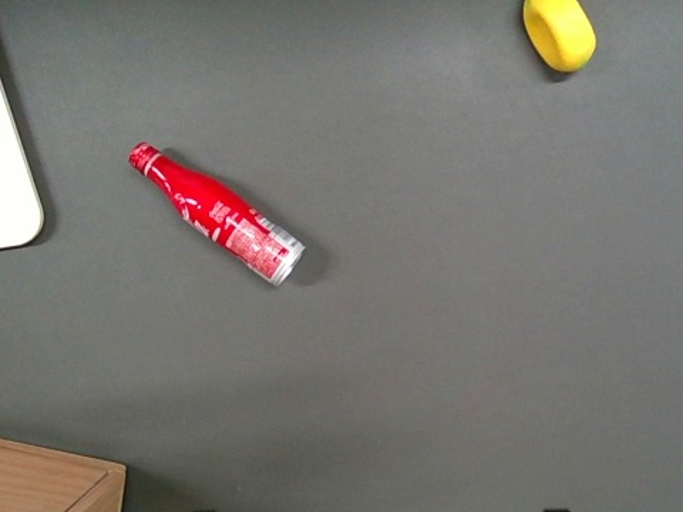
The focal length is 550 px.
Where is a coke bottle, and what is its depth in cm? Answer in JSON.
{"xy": [205, 202], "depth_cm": 53.8}
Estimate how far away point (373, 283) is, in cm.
60.5
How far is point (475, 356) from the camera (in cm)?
62.9
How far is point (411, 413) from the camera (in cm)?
64.4
